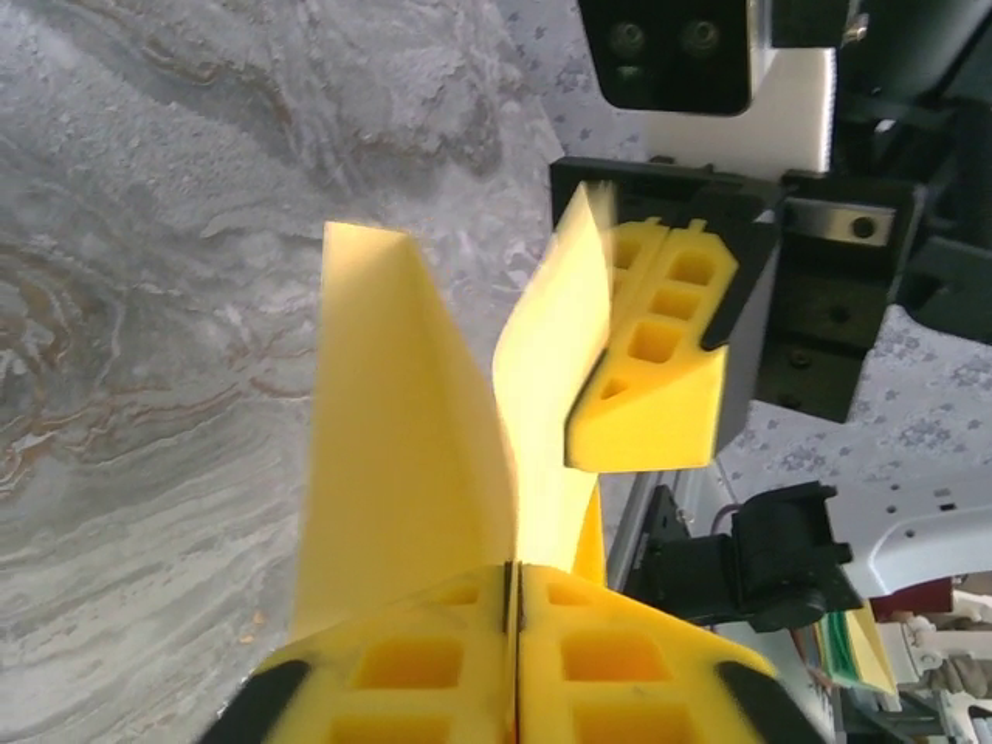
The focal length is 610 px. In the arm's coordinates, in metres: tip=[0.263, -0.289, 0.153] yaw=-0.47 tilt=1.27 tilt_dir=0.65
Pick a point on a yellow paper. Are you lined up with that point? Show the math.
Yellow paper: pixel (552, 341)
Where the gripper would land, going straight down: (86, 671)
Gap right in the picture ≈ 0.004 m
Gap up in the picture ≈ 0.049 m
Picture right, in the arm's axes = (cos(yaw), sin(yaw)) = (cos(-0.47), sin(-0.47)) = (0.892, -0.453)
Picture up, in the arm's axes = (-sin(yaw), cos(yaw)) = (0.453, 0.892)
Move = gap right × picture right + gap up × picture up = 0.004 × (0.892, -0.453) + 0.049 × (0.453, 0.892) = (0.026, 0.042) m
Goal = tip + move = (0.263, -0.289) + (0.026, 0.042) = (0.289, -0.247) m
Length of the move = √(0.026² + 0.042²) = 0.049 m
Lined up (within 0.02 m)? 0.049 ≥ 0.02, so no
